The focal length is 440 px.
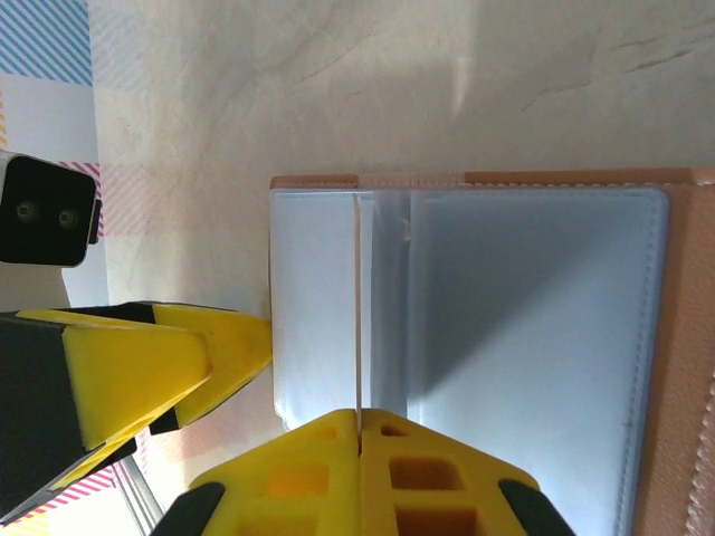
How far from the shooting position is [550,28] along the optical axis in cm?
9.7

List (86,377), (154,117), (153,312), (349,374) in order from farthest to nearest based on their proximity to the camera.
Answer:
(154,117) → (153,312) → (349,374) → (86,377)

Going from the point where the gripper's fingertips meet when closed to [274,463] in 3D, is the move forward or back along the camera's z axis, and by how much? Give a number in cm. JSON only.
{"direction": "back", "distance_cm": 2.3}

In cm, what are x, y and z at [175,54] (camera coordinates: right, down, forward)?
(-10.9, -13.3, 26.8)

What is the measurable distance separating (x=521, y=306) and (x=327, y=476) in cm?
6.5

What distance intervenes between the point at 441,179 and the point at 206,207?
0.170 metres

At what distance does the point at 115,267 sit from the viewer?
0.443 m

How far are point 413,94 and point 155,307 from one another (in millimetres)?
148

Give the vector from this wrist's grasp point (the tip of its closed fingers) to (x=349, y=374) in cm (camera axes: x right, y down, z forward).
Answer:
(-0.3, 0.1, 5.7)

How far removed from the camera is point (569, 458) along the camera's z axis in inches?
3.97

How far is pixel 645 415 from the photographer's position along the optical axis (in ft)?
0.290

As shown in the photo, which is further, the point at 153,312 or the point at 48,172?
the point at 153,312

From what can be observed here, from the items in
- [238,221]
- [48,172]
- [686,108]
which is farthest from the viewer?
[238,221]

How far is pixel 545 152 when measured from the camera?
3.97 inches

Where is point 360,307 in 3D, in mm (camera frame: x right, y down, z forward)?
(3, 12, 144)

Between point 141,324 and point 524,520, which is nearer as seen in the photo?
point 524,520

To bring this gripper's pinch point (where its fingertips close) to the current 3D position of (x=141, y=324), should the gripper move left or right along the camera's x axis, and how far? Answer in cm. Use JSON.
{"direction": "left", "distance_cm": 6.9}

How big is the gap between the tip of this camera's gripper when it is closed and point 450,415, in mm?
43

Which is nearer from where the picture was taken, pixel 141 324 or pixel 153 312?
pixel 141 324

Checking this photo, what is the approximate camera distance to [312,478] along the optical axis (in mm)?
71

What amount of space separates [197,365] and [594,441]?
0.363 ft

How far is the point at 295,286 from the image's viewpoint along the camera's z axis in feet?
0.567

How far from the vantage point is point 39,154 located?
0.479m

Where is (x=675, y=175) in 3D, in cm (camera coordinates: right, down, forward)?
(6.1, -1.8, 8.2)

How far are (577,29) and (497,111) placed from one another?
0.91 inches

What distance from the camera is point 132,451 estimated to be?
0.631 feet
